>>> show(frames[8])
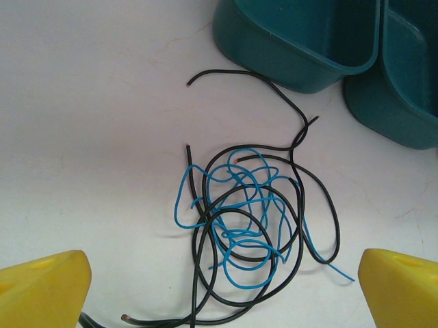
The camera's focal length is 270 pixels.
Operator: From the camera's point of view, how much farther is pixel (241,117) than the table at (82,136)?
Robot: 56 millimetres
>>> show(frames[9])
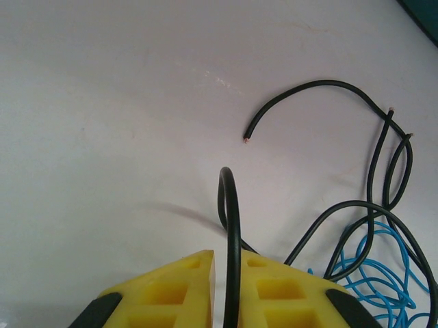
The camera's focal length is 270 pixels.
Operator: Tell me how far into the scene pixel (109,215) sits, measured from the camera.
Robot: 110 millimetres
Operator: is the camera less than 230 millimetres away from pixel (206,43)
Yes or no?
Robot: yes
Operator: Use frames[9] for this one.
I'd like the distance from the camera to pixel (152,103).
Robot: 120 millimetres
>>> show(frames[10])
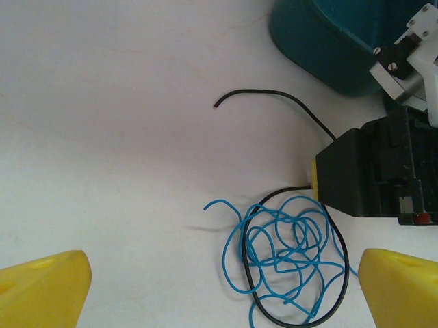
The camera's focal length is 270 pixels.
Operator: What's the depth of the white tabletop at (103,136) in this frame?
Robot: 183 millimetres
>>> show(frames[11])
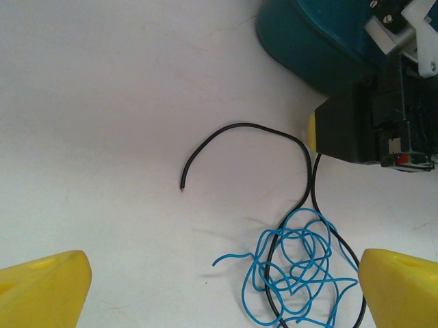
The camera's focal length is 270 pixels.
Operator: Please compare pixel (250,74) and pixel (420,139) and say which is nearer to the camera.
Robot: pixel (420,139)
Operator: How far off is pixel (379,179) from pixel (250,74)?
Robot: 184 millimetres
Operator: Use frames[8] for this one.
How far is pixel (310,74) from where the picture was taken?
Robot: 250 millimetres
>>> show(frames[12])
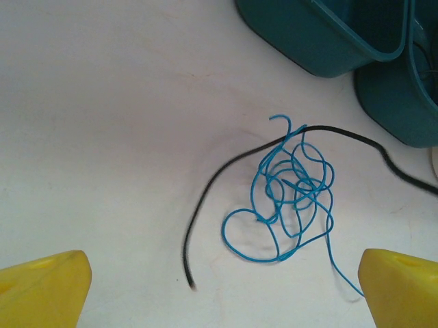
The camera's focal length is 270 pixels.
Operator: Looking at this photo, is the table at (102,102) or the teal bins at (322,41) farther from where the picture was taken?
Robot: the teal bins
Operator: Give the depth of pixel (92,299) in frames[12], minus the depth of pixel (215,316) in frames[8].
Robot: -54 millimetres
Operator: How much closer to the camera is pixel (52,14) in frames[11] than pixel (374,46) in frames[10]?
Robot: 137 millimetres
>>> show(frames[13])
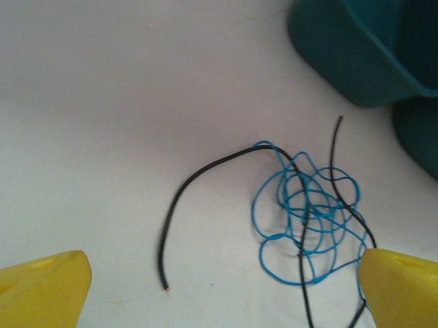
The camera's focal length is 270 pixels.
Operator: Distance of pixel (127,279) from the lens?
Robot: 154 millimetres
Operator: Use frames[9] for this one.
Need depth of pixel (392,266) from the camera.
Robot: 176 millimetres
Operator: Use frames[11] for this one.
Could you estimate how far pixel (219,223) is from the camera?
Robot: 203 millimetres
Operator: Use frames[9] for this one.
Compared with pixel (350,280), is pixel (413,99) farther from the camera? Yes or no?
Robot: yes
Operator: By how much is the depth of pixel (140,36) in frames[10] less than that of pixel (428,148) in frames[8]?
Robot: 104 millimetres
